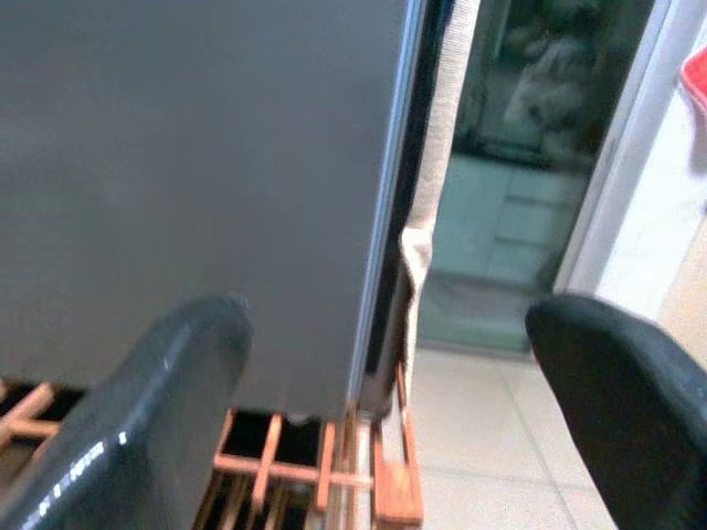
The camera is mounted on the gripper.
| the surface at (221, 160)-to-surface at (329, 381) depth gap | 0.08 metres |
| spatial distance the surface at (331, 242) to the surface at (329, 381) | 0.13 metres |
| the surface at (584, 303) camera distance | 0.08 metres |
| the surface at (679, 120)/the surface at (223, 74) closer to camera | The surface at (223, 74) |
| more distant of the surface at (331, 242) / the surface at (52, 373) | The surface at (52, 373) |
